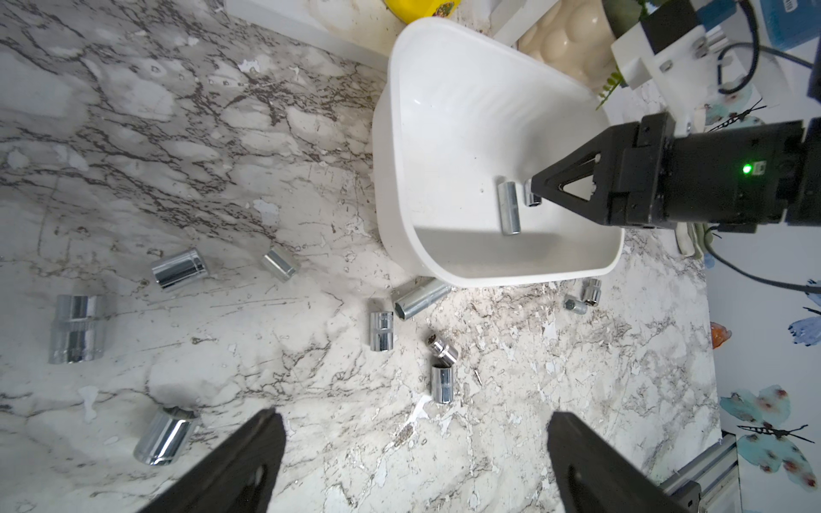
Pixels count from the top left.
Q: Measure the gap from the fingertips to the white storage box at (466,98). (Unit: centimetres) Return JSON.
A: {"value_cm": 24.7}
